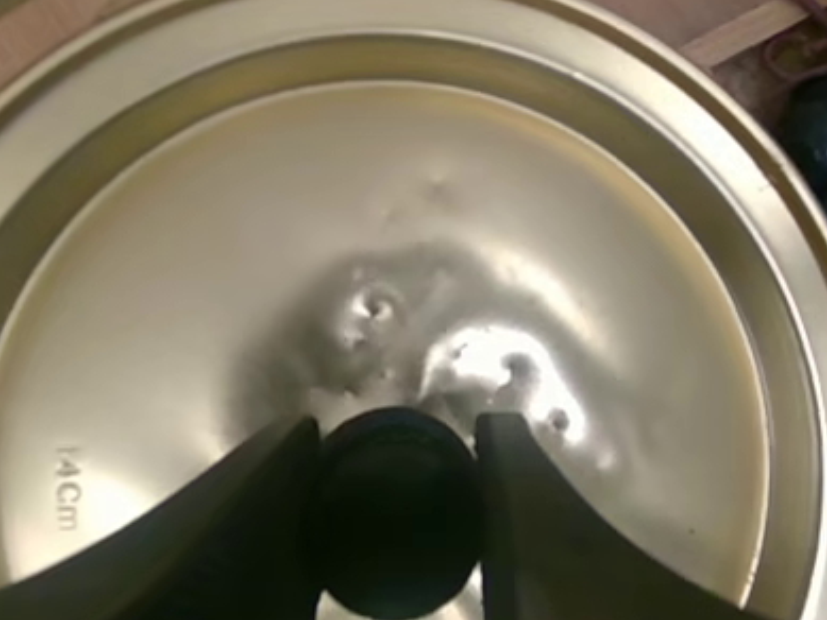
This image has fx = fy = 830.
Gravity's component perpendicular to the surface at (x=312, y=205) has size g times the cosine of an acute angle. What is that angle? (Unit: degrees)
approx. 6 degrees
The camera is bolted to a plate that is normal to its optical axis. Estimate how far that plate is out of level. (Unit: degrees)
approx. 4 degrees
